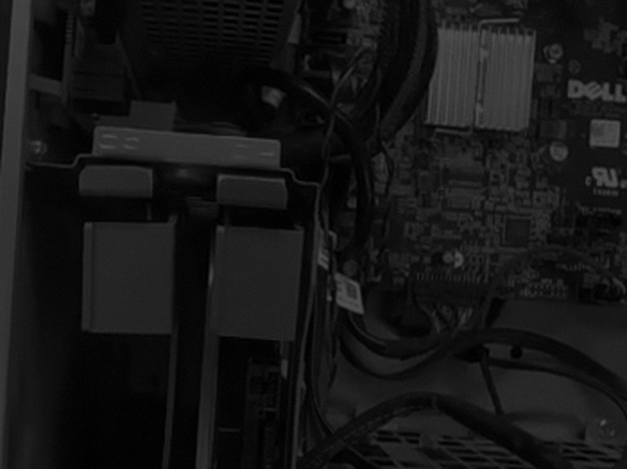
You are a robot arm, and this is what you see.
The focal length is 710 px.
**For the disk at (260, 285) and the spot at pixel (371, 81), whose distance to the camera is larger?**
spot at pixel (371, 81)

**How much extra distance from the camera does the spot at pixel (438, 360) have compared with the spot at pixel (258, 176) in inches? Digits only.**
5.7

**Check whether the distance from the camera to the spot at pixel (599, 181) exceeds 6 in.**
yes

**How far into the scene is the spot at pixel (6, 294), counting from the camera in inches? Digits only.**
5.8

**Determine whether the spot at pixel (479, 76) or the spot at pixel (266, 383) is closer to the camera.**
spot at pixel (266, 383)

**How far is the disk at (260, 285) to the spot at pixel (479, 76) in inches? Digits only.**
7.4

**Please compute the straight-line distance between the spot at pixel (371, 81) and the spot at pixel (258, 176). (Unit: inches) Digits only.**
3.8

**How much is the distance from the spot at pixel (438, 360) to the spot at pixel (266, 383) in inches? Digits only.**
6.2

